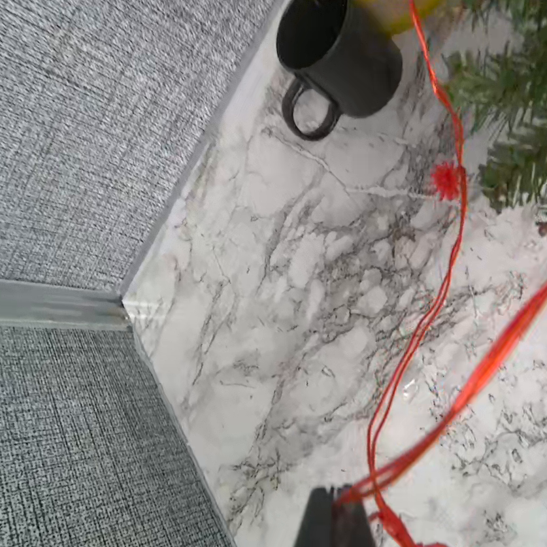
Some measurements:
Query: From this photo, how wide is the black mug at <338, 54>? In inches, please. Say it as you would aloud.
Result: Four inches
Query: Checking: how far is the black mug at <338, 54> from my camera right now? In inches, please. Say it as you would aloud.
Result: Fourteen inches
